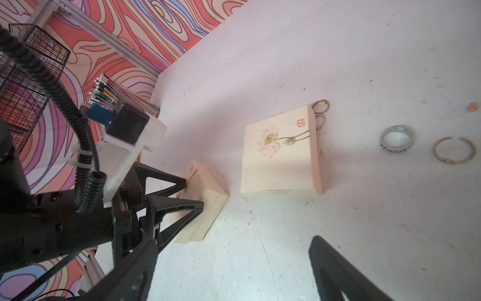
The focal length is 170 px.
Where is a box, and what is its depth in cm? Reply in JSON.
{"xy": [279, 159], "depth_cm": 19.3}
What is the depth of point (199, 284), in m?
0.25
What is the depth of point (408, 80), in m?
0.17
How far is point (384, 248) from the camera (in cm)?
14.2
